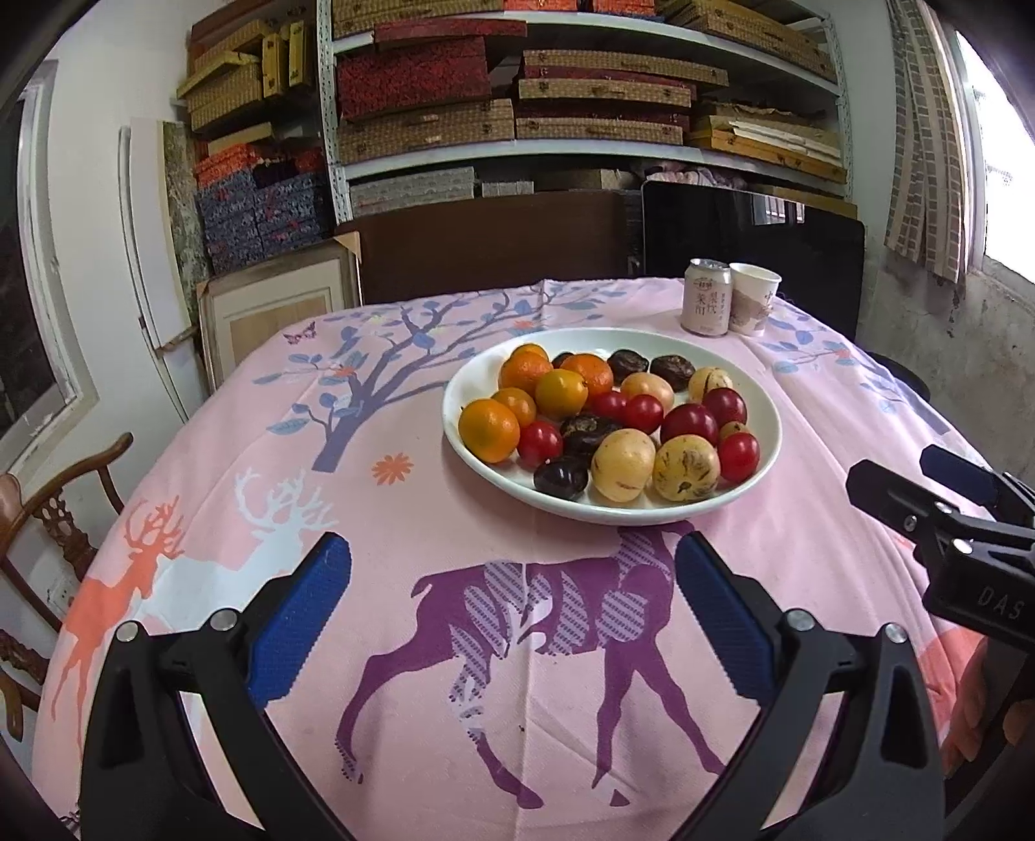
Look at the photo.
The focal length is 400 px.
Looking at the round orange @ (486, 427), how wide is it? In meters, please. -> Around 0.039 meters across.
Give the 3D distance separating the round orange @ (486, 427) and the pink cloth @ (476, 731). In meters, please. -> Approximately 0.166 meters.
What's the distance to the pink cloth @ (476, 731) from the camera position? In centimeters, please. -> Its depth is about 13.3 centimeters.
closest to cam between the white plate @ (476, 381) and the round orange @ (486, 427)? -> The round orange sits closer.
